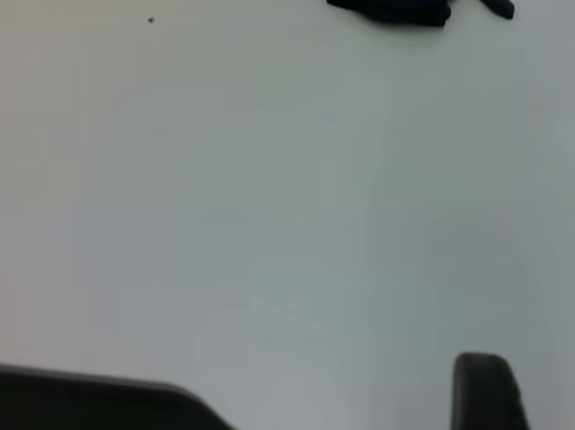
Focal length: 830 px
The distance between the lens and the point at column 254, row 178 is 522 mm.
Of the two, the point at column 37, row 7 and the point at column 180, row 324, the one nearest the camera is the point at column 180, row 324.
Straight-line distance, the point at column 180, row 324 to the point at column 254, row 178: 102 mm.
